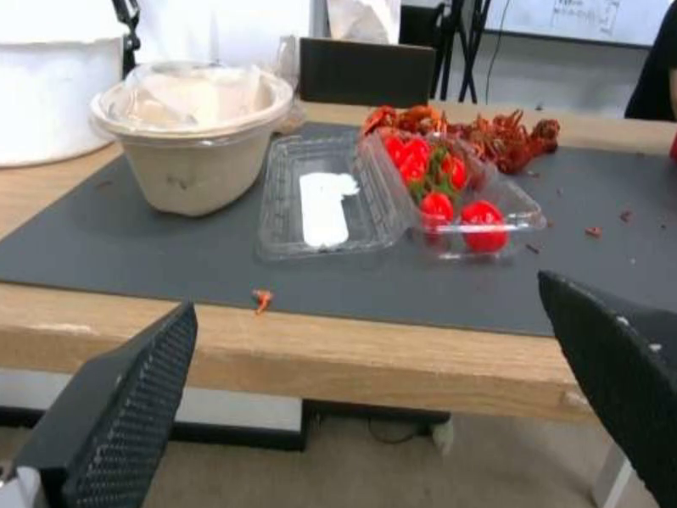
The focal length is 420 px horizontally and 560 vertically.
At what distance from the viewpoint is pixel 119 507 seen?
78 millimetres

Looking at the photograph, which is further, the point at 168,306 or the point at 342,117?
the point at 342,117

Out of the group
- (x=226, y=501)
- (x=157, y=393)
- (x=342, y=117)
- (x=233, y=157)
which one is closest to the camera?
(x=157, y=393)

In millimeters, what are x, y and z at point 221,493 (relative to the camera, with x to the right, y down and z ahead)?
(-300, 459, 1035)

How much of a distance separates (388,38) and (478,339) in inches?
22.75

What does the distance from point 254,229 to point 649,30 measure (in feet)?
9.469

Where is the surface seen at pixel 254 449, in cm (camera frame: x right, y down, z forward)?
(-23.7, 41.0, 114.2)

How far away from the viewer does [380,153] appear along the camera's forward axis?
38.8 centimetres

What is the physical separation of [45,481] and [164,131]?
22.3 cm

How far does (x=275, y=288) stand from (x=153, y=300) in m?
0.073

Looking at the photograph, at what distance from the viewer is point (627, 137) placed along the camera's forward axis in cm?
68.0

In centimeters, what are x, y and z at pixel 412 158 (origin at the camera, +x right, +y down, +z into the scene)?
(7.2, -7.0, 40.5)

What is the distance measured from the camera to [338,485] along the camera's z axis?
1.082 meters

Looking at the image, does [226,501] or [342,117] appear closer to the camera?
[342,117]

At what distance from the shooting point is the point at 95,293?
24.6cm

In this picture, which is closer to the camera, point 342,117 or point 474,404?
point 474,404

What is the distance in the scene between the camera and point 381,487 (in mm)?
1089

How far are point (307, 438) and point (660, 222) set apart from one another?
98.6cm

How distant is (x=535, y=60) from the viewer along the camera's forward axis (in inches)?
103.07

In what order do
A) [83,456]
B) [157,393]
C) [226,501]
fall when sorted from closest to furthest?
[83,456] < [157,393] < [226,501]

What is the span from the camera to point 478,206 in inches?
12.02

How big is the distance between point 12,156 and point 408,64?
0.560 meters

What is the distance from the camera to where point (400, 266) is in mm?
289
